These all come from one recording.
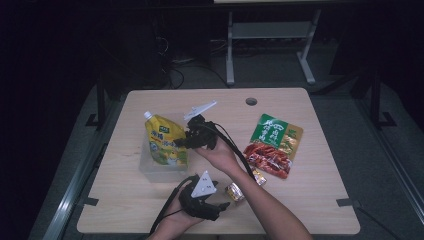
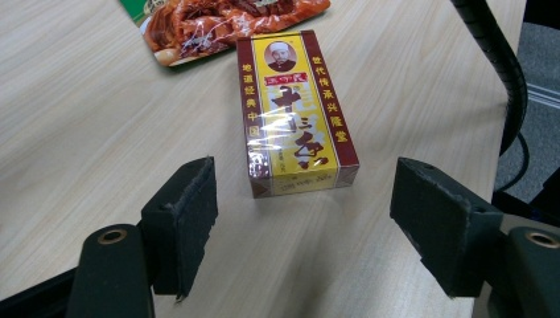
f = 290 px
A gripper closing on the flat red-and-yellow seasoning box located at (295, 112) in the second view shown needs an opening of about 2.3 inches.
